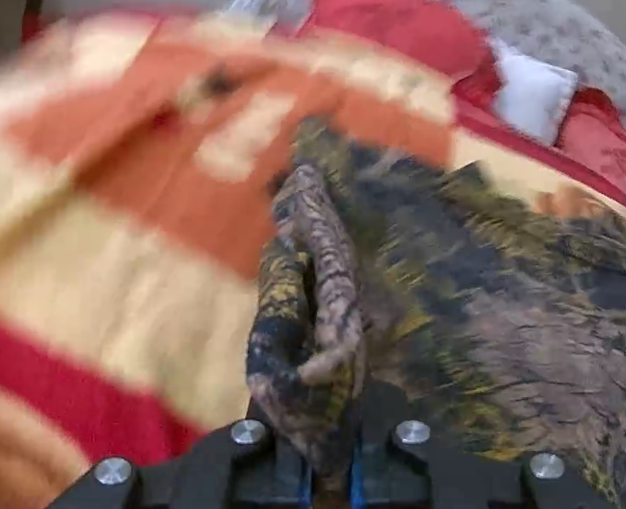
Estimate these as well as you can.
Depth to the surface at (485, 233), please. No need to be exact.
30 cm.
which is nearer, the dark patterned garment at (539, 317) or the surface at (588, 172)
The dark patterned garment at (539, 317).
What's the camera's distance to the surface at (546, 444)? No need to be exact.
16 cm.
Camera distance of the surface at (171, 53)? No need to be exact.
36 cm.
